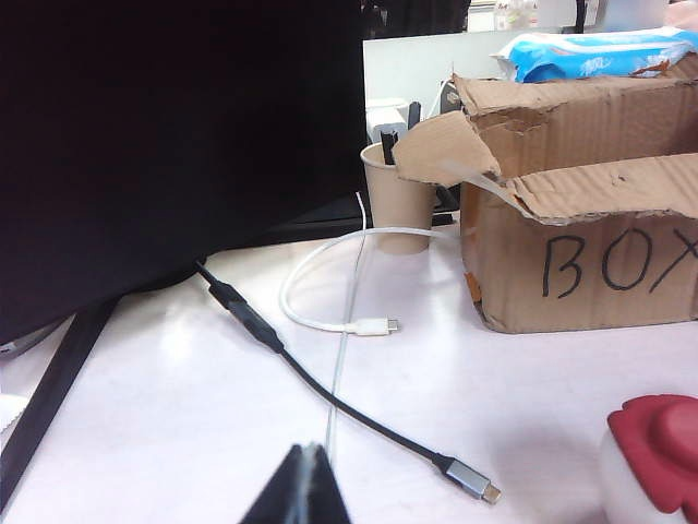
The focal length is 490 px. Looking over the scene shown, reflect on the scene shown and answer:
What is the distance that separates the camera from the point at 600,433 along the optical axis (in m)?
0.287

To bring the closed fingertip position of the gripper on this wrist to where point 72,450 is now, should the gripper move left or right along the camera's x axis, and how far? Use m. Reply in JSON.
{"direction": "left", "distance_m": 0.163}

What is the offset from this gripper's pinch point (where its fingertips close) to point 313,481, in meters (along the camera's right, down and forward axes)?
(-0.015, 0.081, 0.176)

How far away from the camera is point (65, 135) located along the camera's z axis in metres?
0.292

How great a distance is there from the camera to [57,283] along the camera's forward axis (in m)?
0.325

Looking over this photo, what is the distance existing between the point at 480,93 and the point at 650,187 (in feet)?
0.572

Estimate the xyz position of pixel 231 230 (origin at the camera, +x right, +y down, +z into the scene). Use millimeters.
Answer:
(-103, -27, 405)

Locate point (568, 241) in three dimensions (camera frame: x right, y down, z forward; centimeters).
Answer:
(14.0, -1.4, 33.0)

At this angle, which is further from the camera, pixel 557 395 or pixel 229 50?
pixel 229 50

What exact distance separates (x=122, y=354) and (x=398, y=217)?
0.840ft

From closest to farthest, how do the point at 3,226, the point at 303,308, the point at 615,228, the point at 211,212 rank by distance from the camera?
the point at 3,226
the point at 615,228
the point at 211,212
the point at 303,308

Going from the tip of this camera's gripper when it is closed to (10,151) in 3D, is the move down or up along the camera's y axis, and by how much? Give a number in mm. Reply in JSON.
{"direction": "up", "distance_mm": 100}

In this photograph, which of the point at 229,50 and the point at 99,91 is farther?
the point at 229,50

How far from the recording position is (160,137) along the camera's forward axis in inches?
13.08

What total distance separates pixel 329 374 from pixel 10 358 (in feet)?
0.800

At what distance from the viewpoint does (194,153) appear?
0.354m

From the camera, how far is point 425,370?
34.0 centimetres

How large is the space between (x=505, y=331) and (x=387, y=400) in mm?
109

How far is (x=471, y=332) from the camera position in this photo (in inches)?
14.70

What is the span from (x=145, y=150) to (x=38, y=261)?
0.096 metres

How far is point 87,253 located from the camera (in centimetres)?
33.1

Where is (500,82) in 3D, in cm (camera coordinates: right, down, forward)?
(11.9, -15.1, 41.6)

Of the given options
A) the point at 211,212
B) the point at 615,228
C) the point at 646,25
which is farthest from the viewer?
the point at 646,25

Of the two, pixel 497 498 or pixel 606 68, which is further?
pixel 606 68

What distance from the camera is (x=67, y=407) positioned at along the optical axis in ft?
1.085

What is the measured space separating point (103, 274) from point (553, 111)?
350 millimetres

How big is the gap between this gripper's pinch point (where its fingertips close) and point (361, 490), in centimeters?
18.9
